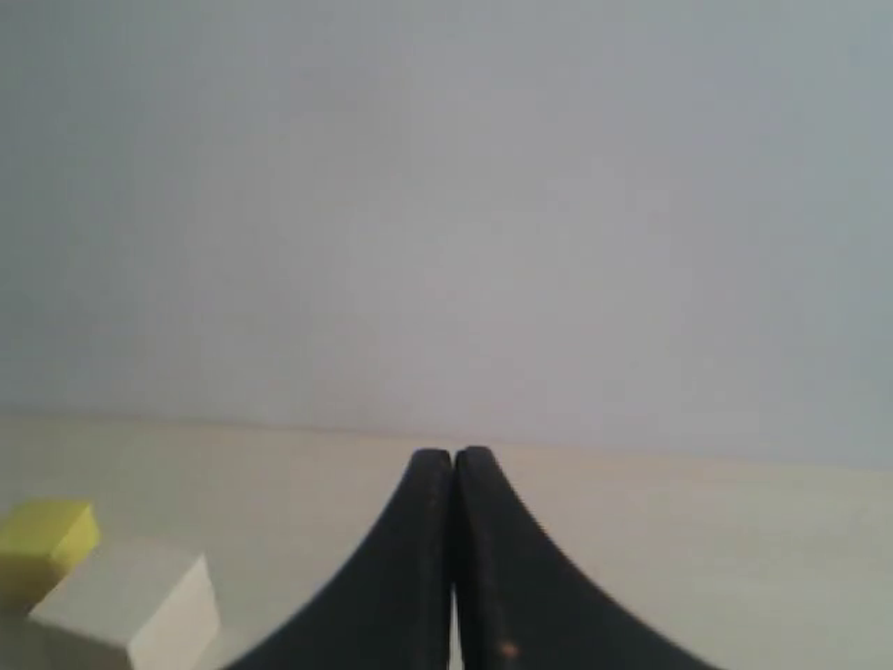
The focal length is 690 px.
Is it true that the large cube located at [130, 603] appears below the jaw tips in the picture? Yes.
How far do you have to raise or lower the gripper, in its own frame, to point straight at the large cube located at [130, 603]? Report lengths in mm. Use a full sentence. The gripper's vertical error to the large cube located at [130, 603], expressed in its own frame, is 260 mm down.
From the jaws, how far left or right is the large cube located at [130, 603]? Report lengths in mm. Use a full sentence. The lateral shift required before the jaws line up with the large cube located at [130, 603] is 200 mm to the left.
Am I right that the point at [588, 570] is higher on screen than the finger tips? No.
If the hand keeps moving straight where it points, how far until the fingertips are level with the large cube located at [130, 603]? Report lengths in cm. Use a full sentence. The forward offset of the large cube located at [130, 603] from the gripper's fingertips along the tool axis is 25.2 cm.
